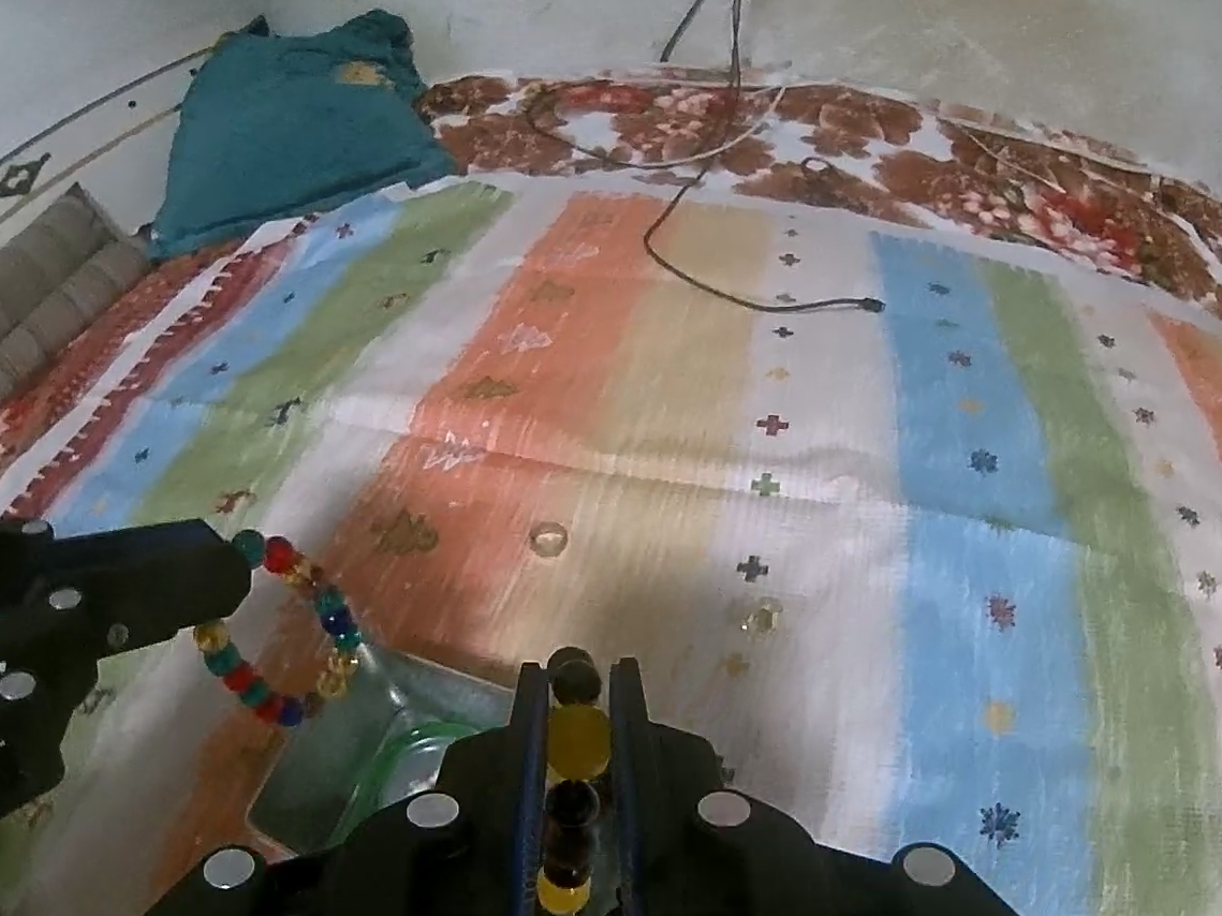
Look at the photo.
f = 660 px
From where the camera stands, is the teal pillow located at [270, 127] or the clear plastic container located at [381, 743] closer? It's the clear plastic container.
